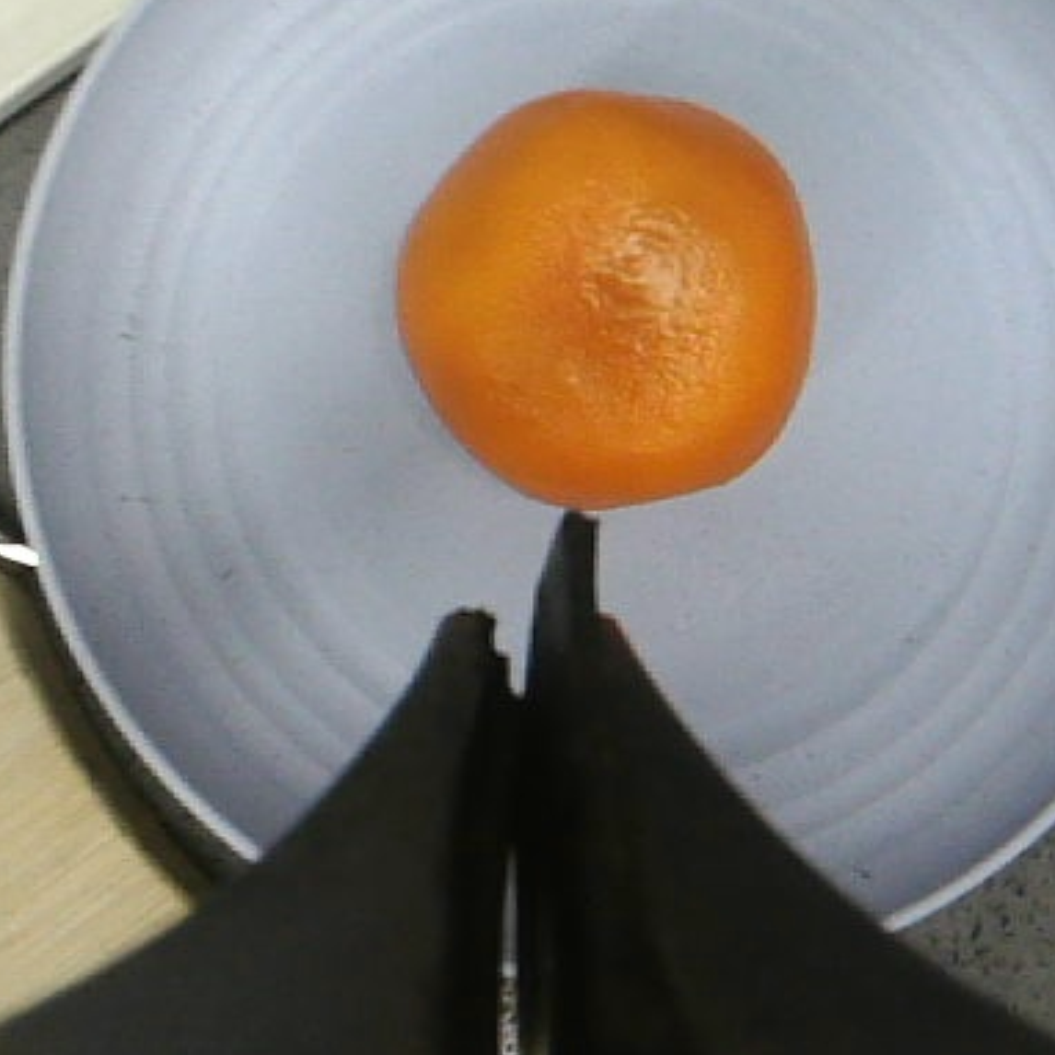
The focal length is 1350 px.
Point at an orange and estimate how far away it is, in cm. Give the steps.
Pixel: (606, 266)
Endpoints: (399, 299), (813, 299)
Apparent span = 813 − 399 = 414 px
Actual span ≈ 7.0 cm
Distance from the camera = focal length × actual span ÷ apparent span = 1350 × 7.0 ÷ 414 = 22.8 cm
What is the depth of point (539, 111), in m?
0.23
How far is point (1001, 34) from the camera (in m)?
0.27
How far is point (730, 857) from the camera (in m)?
0.08
